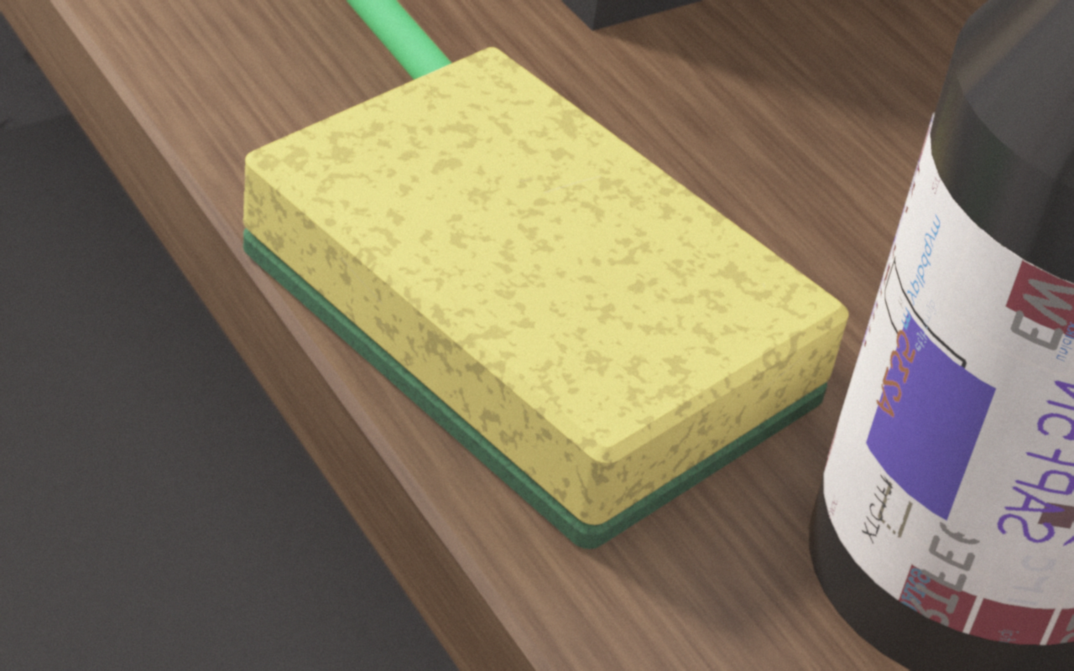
d(the sponge seen at (541, 290), the point at (620, 429)) - 0.039 m
the sponge seen at (541, 290) depth estimate - 0.411 m
sensor-to-point at (693, 423) distance - 0.397 m
distance between the point at (509, 252) and the point at (416, 166) - 0.031 m
